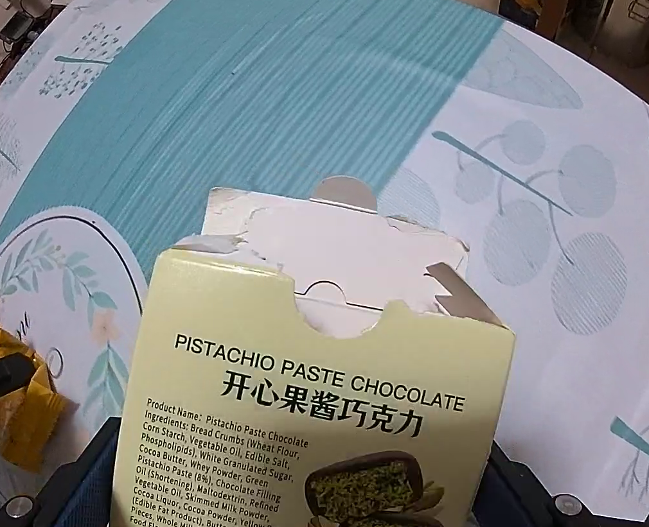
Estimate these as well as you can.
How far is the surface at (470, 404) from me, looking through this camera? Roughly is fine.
8 cm

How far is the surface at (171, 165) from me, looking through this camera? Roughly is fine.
22 cm

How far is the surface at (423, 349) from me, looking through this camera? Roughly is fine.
8 cm

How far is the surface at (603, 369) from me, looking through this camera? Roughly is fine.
13 cm

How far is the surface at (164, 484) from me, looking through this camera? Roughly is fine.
7 cm

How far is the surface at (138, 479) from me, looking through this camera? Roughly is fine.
7 cm

